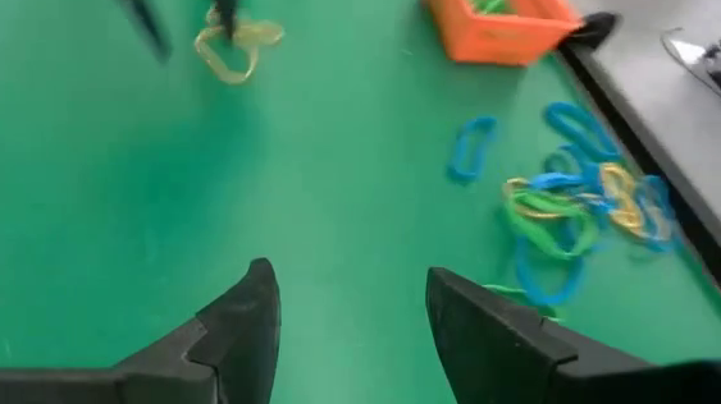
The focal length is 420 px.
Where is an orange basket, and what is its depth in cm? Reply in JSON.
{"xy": [505, 40], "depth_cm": 38.6}
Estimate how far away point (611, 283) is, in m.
0.30
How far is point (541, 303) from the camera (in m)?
0.27
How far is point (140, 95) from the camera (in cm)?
31.2
